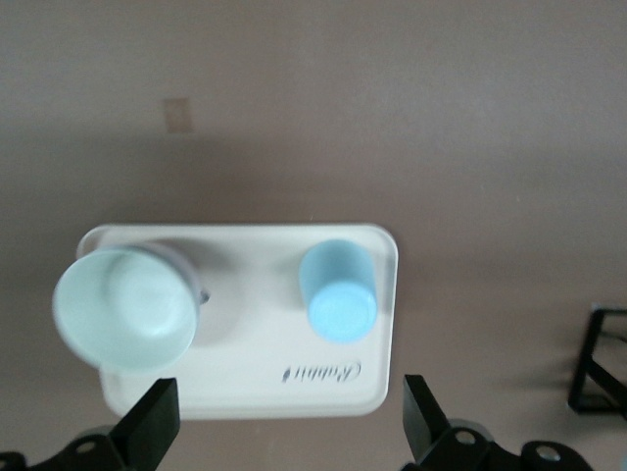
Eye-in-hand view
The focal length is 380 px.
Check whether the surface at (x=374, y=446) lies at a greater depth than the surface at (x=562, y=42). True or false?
true
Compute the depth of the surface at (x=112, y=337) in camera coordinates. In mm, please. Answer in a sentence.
The surface at (x=112, y=337) lies at roughly 357 millimetres from the camera.
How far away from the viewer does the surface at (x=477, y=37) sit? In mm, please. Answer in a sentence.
The depth of the surface at (x=477, y=37) is 325 millimetres.
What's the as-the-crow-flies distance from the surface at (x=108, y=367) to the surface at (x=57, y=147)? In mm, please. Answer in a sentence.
The surface at (x=57, y=147) lies at a distance from the surface at (x=108, y=367) of about 204 millimetres.
